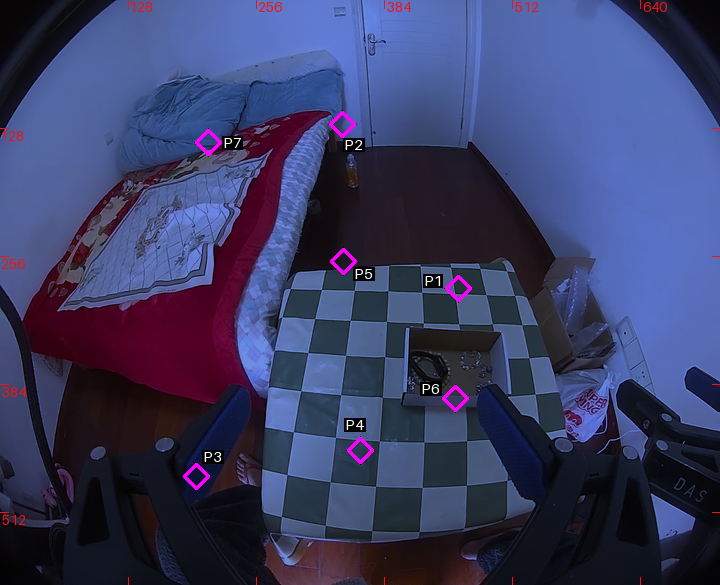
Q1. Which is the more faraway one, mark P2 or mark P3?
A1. Mark P2

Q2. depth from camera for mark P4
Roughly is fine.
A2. 41 centimeters

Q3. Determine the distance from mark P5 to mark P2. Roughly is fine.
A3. 146 centimeters

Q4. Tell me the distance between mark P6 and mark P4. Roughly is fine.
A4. 18 centimeters

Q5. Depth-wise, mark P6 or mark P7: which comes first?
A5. Mark P6

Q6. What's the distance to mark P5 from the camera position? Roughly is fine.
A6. 128 centimeters

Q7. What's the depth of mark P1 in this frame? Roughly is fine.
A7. 59 centimeters

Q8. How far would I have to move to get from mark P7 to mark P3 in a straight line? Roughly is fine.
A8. 188 centimeters

